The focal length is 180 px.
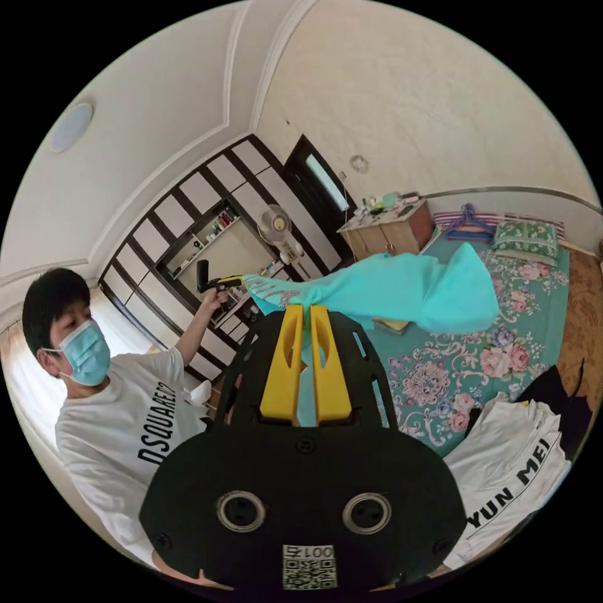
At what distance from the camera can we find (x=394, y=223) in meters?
1.738

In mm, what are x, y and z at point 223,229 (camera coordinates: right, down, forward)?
(-1731, -1749, 3508)

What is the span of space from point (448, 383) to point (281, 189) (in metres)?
4.230

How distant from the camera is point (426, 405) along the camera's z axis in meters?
0.714

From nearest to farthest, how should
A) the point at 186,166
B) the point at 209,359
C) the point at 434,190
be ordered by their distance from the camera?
1. the point at 434,190
2. the point at 186,166
3. the point at 209,359

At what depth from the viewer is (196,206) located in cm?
292.7

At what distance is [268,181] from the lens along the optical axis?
3256 mm

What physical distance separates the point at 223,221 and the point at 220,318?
2.209 m

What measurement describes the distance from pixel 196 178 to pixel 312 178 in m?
2.442

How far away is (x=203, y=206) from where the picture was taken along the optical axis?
2981mm

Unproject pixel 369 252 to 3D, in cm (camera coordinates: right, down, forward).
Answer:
(107.0, -86.3, 254.3)

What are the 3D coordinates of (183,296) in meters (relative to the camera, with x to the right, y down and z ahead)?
(-2.617, -0.248, 3.420)

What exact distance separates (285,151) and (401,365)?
13.413 feet

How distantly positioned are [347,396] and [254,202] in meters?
4.129

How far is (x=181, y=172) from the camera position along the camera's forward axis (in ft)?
8.305

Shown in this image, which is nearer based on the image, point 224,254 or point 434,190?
point 434,190

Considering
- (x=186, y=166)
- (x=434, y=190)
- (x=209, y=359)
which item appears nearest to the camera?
(x=434, y=190)

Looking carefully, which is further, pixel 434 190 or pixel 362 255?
pixel 362 255

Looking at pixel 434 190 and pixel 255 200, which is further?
pixel 255 200

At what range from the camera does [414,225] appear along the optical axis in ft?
5.330

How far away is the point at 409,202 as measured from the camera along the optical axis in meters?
1.757

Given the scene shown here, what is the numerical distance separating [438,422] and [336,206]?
3.821 meters

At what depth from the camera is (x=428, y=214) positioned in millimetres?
1654
